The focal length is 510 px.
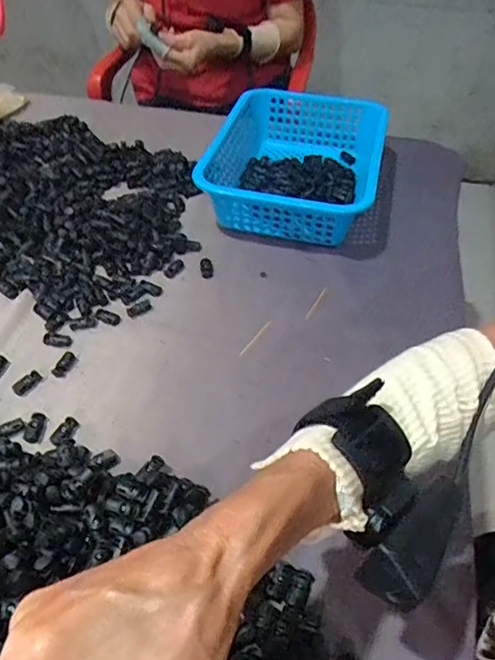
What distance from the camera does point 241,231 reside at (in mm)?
675

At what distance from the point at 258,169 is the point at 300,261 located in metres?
0.20

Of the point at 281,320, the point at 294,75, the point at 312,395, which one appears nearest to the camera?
the point at 312,395

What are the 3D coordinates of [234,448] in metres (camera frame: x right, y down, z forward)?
(-0.012, 0.107, 0.465)

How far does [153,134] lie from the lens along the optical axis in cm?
90.4

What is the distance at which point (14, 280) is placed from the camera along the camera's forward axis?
0.60 meters

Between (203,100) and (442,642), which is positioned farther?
(203,100)

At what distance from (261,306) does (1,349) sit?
0.28m

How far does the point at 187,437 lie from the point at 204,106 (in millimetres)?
813

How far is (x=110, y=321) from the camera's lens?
1.850 ft

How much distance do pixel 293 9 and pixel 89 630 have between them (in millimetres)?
1096

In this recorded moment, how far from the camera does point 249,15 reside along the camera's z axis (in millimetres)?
1074

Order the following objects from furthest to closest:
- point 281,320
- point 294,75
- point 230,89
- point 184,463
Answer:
point 294,75, point 230,89, point 281,320, point 184,463

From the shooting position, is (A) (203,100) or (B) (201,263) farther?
(A) (203,100)

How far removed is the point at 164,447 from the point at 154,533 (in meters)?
0.09

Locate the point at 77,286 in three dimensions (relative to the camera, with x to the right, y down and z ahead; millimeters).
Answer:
(-196, -50, 591)

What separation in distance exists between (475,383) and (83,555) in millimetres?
299

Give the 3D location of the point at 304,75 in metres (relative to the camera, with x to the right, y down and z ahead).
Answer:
(0.125, -0.557, 1.123)

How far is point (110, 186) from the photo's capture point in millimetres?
733

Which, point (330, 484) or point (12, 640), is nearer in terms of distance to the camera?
point (12, 640)

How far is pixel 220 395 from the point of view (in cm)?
50.2

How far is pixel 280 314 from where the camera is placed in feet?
1.88

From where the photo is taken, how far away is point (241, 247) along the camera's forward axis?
0.67 m
